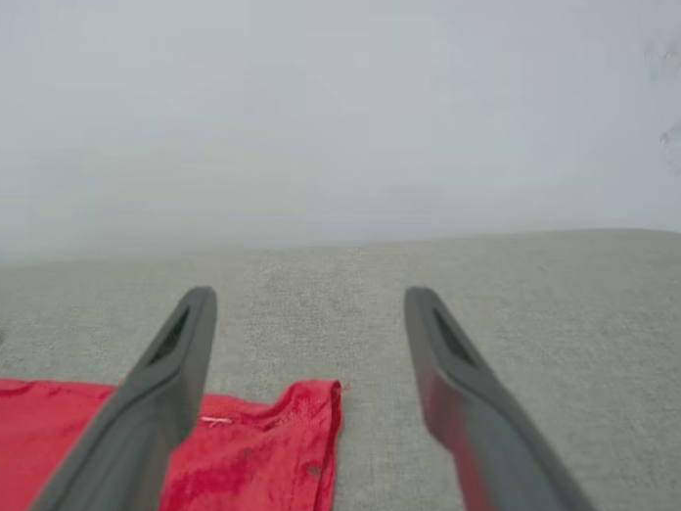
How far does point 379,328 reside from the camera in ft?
1.121

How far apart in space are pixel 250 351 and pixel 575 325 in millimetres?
226

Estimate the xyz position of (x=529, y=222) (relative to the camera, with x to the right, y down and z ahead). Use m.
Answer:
(0.242, -0.043, 0.629)

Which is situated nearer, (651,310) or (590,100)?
(651,310)

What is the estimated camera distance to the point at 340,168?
0.588 m

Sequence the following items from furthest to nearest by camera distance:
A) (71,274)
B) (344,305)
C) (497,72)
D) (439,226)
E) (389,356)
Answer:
(439,226) → (497,72) → (71,274) → (344,305) → (389,356)

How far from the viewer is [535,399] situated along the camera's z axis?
0.283m

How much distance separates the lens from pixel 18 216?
628 millimetres

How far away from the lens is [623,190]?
23.86 inches

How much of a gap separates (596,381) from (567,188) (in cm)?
37.0

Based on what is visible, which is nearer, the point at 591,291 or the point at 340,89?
the point at 591,291

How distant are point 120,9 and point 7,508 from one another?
0.478m

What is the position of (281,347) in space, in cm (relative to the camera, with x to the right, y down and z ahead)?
(-4.2, 6.4, 33.1)

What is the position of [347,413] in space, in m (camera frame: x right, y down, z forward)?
(0.004, 0.093, 0.280)

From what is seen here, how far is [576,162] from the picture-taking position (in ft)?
1.923

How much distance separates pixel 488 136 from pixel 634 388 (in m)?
0.354

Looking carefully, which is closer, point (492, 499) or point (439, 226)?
point (492, 499)

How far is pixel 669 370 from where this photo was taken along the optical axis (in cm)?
30.0

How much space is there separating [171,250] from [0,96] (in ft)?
0.906

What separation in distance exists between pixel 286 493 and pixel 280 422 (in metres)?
0.041

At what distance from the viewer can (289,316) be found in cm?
36.0

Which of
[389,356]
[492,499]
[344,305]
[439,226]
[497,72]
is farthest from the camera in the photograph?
[439,226]

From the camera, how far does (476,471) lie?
7.1cm
